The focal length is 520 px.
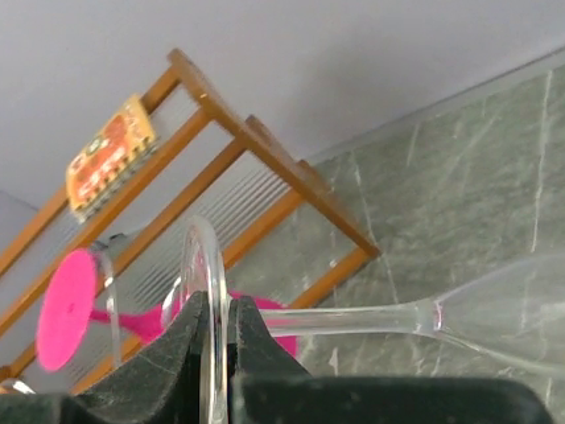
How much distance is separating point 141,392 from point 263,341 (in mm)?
32

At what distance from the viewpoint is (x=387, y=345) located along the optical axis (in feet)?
1.795

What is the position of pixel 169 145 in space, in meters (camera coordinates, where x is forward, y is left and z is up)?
(0.417, 0.092, 0.053)

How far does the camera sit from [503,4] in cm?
56.5

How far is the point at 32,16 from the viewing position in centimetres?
57.9

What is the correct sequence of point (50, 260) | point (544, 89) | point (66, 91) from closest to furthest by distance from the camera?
point (50, 260) → point (544, 89) → point (66, 91)

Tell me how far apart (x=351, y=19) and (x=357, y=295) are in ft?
1.002

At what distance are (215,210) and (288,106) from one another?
0.197 m

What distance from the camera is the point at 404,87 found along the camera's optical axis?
2.175 ft

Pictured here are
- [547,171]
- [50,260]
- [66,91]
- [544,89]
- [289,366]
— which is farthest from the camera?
[66,91]

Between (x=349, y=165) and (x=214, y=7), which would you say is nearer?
(x=214, y=7)

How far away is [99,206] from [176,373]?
1.272 ft

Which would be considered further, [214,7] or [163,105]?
[214,7]

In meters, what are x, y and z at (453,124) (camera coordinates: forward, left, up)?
(0.636, -0.201, 0.102)

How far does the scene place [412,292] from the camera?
1.839ft

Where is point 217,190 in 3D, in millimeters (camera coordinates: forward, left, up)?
(594, 76, 24)

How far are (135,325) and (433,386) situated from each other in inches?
12.82

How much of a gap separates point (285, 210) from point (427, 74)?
0.275m

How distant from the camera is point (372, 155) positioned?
2.256ft

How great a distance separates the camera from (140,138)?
43.7 cm

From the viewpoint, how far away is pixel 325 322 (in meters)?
0.157

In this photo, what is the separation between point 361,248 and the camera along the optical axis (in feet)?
1.948

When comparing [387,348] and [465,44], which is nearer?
[387,348]
